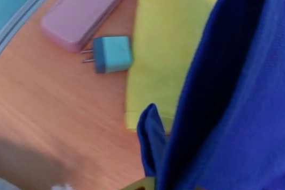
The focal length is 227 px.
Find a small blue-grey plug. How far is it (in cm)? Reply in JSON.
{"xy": [112, 53], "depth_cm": 27.3}
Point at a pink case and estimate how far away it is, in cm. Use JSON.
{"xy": [88, 4], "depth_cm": 28.7}
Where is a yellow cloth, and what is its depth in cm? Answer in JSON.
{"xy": [168, 36], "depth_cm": 30.8}
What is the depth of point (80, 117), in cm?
25.8
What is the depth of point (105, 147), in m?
0.25
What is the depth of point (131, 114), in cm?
25.7
